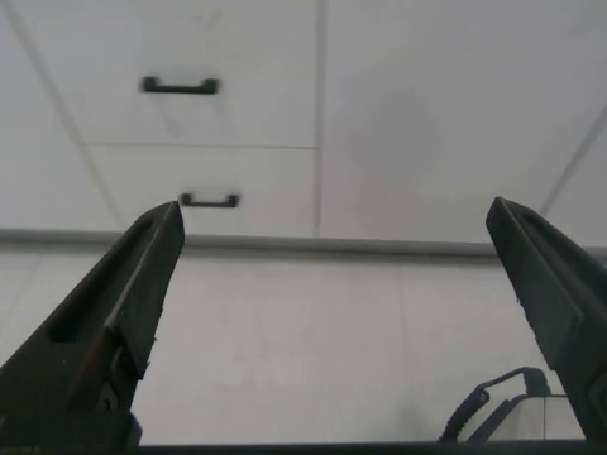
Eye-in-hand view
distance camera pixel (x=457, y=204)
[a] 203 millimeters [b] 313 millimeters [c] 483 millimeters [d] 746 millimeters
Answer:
[d]
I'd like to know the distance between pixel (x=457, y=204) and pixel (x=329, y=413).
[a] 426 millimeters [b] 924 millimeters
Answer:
[a]
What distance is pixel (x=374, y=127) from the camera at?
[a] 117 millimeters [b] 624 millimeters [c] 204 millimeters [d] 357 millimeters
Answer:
[b]
